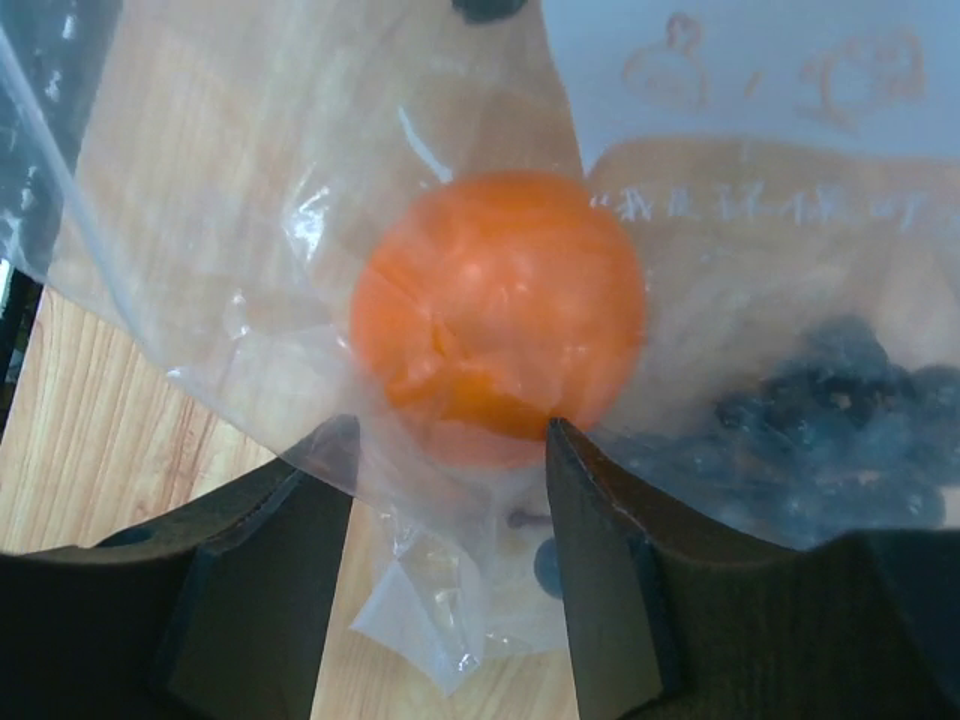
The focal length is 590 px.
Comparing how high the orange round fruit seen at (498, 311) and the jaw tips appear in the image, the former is higher.
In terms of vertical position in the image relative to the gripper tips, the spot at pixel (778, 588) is further down.
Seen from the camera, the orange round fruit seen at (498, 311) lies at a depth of 150 mm.
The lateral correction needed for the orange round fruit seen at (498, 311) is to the right.
